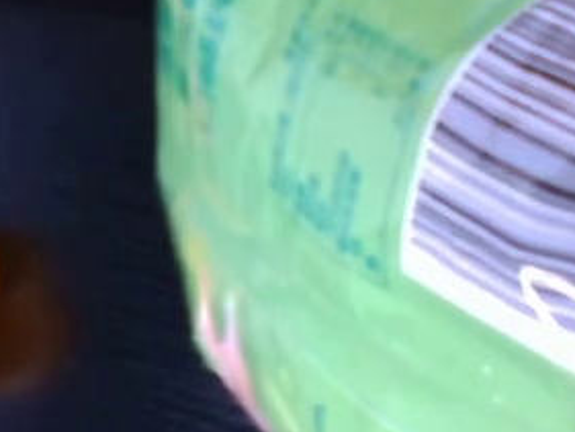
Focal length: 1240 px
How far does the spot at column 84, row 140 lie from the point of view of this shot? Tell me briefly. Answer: Estimated at 37.0 centimeters.
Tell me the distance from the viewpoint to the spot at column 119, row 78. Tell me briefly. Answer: Close to 36.7 centimeters.
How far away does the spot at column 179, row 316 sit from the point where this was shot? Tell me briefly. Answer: The spot at column 179, row 316 sits about 35.2 centimeters away.
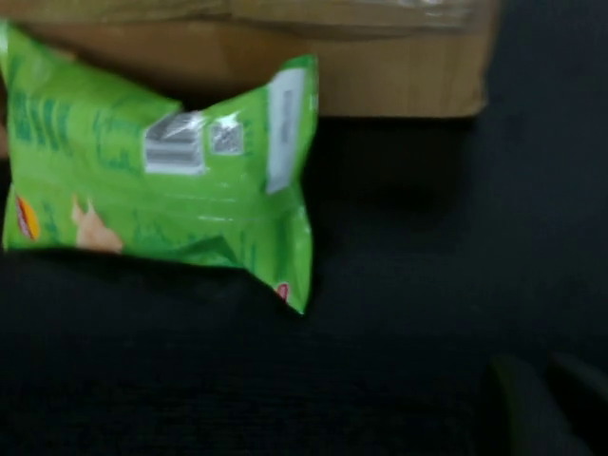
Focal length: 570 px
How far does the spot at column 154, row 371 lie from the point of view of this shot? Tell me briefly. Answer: Estimated at 31.7 centimeters.
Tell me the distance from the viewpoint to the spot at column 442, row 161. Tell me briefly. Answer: Close to 36.4 centimeters.
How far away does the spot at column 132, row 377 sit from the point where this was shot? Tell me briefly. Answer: The spot at column 132, row 377 sits about 31.7 centimeters away.
